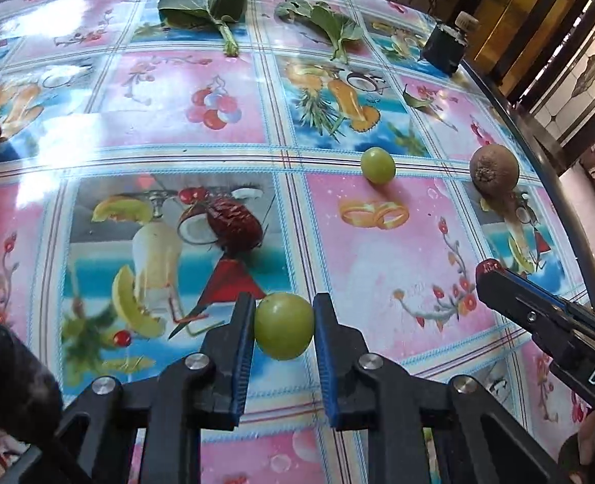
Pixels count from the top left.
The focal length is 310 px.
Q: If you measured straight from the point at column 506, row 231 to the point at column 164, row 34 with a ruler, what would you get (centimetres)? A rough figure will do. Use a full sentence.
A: Measured in 3D, the distance from the point at column 506, row 231 to the point at column 164, row 34 is 38 centimetres.
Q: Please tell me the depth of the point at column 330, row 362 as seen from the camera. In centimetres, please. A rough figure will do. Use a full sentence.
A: In camera coordinates, the point at column 330, row 362 has a depth of 8 centimetres.
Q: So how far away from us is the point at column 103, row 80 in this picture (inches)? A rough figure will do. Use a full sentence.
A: Measured from the camera, the point at column 103, row 80 is 8 inches away.
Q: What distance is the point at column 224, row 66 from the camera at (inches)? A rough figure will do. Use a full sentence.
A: Looking through the camera, the point at column 224, row 66 is about 9 inches away.
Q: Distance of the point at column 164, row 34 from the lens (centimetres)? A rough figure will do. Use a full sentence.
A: Looking through the camera, the point at column 164, row 34 is about 24 centimetres away.
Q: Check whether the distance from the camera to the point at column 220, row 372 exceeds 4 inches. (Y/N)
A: N
